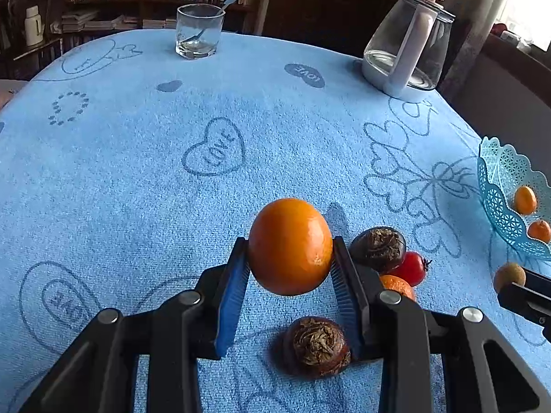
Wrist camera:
Input: Which of the image's two halves, left or right, should you print if you want the tomato @ <412, 270> out of the print?
Output: left
Input: Picture this frame reflected across its vertical center line. On which side of the tomato @ <412, 270>, left or right, does the large orange @ <291, 241> land?
Output: right
Input: Judging sizes from this photo as if everything were the same distance away, would you overestimate or underestimate the size of the large orange @ <291, 241> relative to the tomato @ <412, 270>?
Output: overestimate
